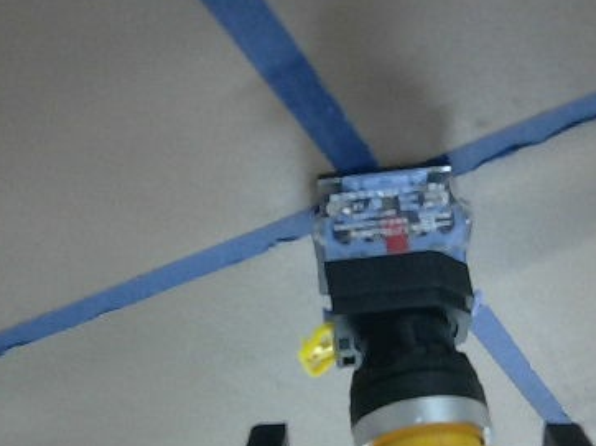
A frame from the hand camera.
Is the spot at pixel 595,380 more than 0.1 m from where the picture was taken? Yes
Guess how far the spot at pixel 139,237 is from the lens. Approximately 0.202 m
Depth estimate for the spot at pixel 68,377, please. Approximately 0.261 m
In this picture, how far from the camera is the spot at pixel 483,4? Approximately 0.149 m
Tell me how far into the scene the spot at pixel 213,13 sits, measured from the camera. Approximately 0.148 m
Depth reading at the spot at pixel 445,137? Approximately 0.178 m
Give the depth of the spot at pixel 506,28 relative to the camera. Approximately 0.153 m
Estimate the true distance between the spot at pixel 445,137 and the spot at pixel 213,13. Approximately 0.061 m
